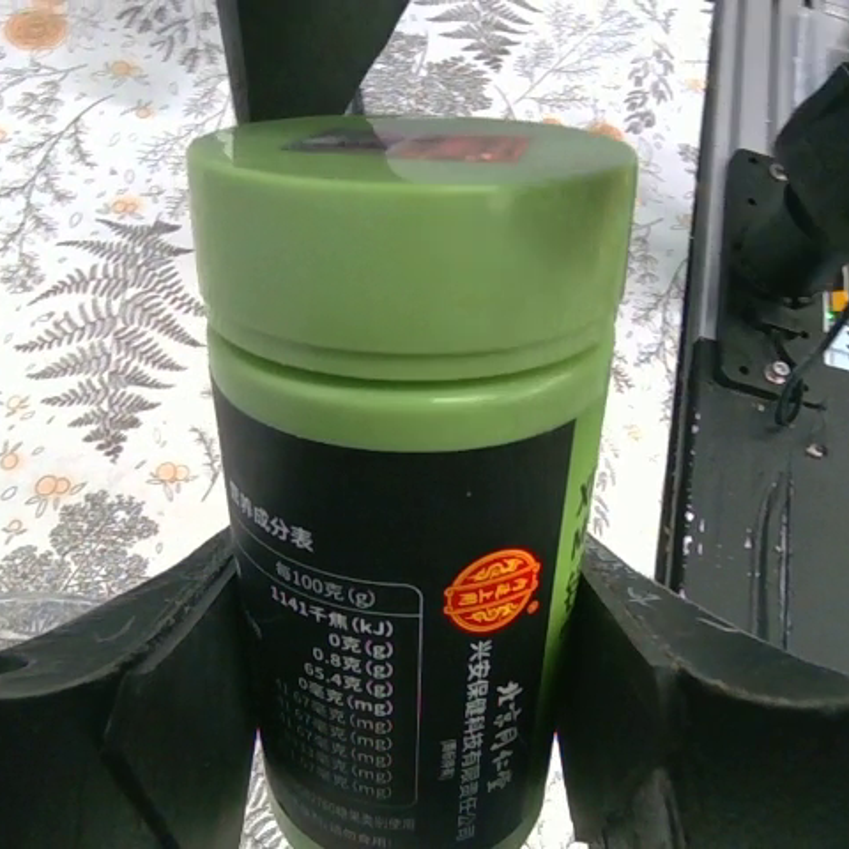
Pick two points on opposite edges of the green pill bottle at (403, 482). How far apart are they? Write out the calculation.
True span ≈ 4.8 cm
Edge pixels: (227, 482), (591, 482)
Apparent span = 591 - 227 = 364 px
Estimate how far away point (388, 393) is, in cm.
8.4
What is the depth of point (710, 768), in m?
0.064
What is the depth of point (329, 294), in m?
0.080
